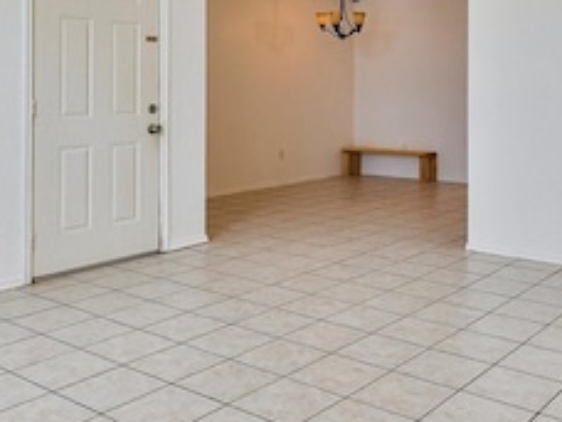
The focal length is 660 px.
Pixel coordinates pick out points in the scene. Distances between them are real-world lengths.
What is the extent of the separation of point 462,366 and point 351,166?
6.11m

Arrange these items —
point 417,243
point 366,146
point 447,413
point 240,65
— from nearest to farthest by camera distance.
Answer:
point 447,413
point 417,243
point 240,65
point 366,146

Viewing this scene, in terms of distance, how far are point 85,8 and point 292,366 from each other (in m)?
2.73

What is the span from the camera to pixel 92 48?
441 cm

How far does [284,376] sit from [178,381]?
16.9 inches

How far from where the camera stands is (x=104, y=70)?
14.8 feet

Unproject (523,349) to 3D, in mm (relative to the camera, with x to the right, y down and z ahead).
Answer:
(1117, 612, 3057)

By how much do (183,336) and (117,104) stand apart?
1931 millimetres

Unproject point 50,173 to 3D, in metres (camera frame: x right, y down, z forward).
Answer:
(-1.42, -0.27, 4.34)

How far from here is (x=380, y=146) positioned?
28.5 feet

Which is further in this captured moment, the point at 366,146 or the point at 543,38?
the point at 366,146

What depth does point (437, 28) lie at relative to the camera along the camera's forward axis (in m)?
7.96

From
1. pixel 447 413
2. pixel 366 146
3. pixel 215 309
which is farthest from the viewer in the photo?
pixel 366 146

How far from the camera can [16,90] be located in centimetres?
408

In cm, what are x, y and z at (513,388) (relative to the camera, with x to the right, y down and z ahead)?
(93, 69, 269)

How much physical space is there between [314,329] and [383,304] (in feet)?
1.68

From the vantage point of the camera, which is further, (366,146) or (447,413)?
(366,146)

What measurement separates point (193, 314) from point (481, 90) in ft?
8.02

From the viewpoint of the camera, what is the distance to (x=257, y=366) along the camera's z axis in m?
3.00

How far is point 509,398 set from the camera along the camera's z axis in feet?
8.56

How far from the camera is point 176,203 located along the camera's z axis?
5.05 m

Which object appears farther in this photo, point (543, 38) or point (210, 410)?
point (543, 38)

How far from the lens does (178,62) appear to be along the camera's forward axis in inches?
192
